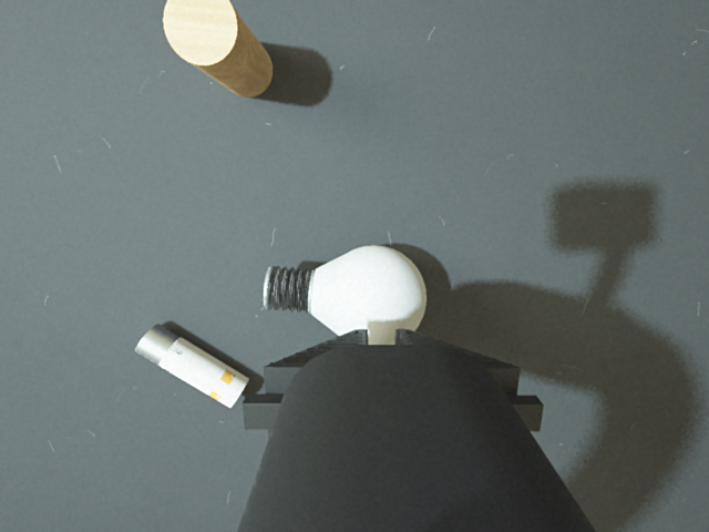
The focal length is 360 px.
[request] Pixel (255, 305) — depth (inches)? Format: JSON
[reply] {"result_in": 9.3}
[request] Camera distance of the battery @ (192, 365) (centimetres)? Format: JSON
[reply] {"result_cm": 22.5}
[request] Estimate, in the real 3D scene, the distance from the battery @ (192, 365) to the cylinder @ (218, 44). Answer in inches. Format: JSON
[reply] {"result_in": 7.0}
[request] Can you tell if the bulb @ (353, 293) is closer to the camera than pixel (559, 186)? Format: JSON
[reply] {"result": true}
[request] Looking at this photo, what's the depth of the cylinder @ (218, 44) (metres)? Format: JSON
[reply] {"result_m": 0.145}
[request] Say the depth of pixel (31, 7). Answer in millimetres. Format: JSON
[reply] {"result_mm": 196}
